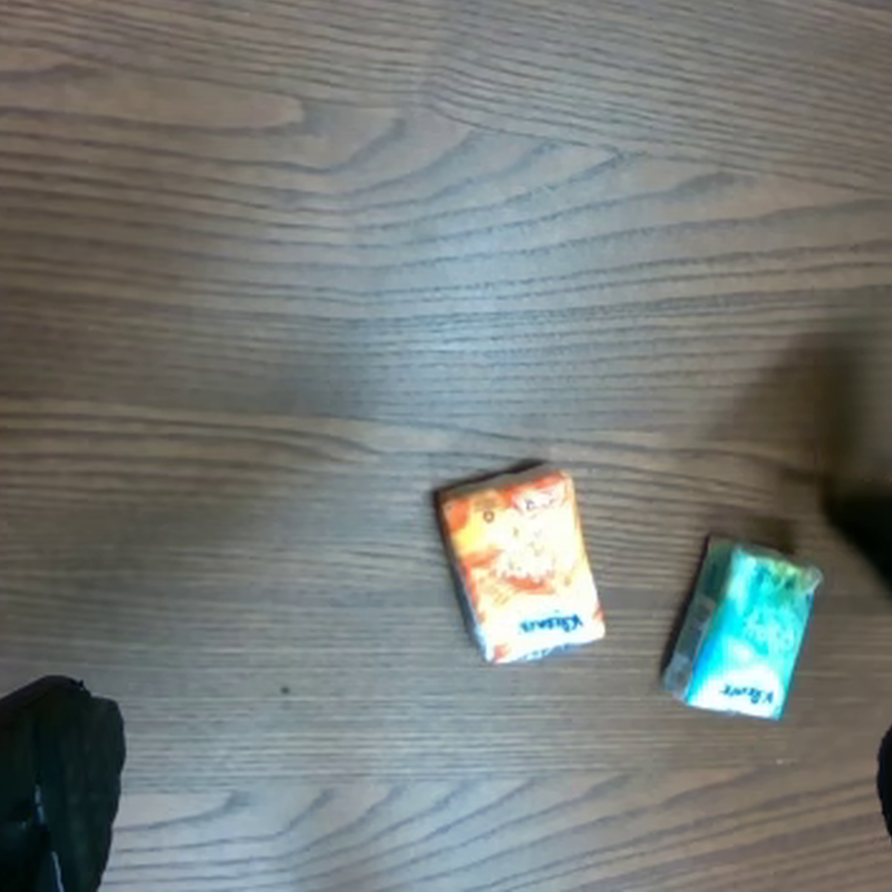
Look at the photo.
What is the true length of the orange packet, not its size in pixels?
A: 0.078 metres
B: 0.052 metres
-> A
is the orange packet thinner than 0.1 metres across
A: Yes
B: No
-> A
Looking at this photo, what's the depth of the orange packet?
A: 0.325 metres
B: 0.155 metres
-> A
